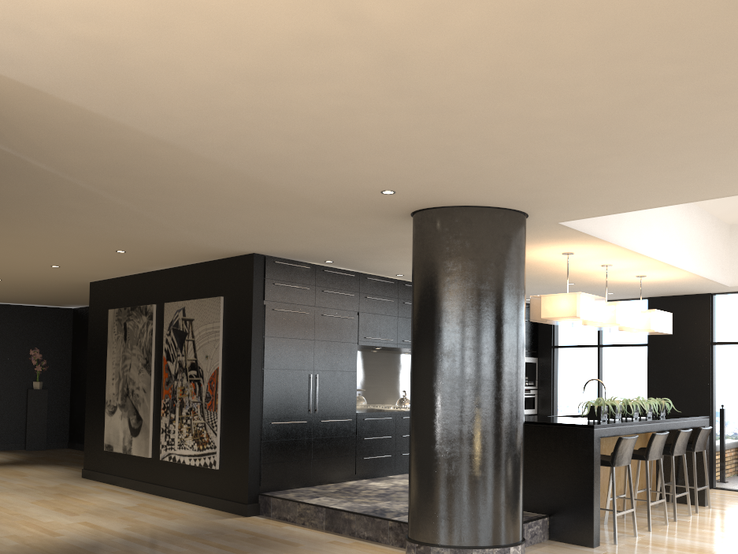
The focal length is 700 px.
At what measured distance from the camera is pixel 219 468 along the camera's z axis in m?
7.36

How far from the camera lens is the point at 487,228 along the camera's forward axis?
5.25 metres

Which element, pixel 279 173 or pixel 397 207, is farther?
pixel 397 207

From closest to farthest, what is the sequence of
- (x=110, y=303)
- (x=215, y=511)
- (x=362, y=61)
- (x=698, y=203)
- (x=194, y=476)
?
(x=362, y=61)
(x=215, y=511)
(x=194, y=476)
(x=698, y=203)
(x=110, y=303)

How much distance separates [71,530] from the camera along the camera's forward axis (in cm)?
619

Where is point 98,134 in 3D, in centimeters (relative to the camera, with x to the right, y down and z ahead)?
(-147, -77, 392)

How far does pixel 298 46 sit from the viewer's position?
9.41ft

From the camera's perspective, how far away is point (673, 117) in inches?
137

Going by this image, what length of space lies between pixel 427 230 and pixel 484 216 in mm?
441

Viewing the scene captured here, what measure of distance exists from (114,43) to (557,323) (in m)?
5.51

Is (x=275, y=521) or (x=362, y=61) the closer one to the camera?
(x=362, y=61)

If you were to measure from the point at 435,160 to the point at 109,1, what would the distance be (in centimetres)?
212

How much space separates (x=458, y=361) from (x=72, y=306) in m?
10.4

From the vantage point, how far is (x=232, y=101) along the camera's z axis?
342cm

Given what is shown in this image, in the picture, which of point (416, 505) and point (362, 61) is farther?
point (416, 505)

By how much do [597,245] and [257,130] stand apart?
13.0ft

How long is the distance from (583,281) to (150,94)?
22.2 feet

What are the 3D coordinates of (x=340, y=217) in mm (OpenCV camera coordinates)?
(-229, -472, 5726)

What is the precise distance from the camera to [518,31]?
271cm

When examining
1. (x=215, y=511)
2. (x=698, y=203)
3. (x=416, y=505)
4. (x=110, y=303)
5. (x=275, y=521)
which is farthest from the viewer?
(x=110, y=303)

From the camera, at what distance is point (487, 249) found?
5226mm

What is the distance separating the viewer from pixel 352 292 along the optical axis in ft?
27.4

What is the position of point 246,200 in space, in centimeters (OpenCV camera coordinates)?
(-91, -56, 525)
